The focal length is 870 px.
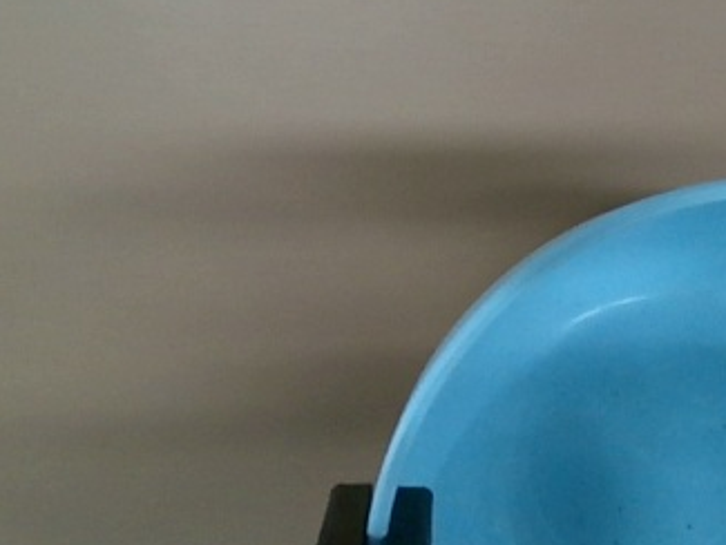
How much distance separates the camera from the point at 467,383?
175mm

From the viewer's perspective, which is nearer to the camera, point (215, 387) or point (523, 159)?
point (523, 159)

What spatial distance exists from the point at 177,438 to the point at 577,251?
0.700 feet

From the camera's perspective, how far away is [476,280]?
306mm

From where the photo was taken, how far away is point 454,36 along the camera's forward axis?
282 mm

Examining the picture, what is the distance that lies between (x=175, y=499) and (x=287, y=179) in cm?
12.7

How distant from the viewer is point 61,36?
0.283 meters

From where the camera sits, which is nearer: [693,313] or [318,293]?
[693,313]

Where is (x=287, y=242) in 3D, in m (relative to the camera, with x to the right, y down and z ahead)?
(-0.026, -0.011, 0.302)

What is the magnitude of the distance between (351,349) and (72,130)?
0.120m

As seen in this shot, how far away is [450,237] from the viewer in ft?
0.990

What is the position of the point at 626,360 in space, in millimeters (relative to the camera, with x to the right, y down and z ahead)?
(55, 18, 178)

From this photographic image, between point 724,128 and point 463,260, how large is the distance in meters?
0.102

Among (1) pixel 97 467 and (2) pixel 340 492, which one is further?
(1) pixel 97 467

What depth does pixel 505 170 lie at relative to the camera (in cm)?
29.5

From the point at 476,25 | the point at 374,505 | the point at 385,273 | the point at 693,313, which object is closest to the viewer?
the point at 374,505

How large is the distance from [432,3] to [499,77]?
0.109 ft

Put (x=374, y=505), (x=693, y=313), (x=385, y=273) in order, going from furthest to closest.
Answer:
(x=385, y=273) → (x=693, y=313) → (x=374, y=505)

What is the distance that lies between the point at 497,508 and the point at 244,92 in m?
0.165

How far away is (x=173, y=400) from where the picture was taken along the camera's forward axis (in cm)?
31.9

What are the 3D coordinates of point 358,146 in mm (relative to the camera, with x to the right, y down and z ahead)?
(-1, -43, 293)

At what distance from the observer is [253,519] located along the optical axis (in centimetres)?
33.3

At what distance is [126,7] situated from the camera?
28.0 cm
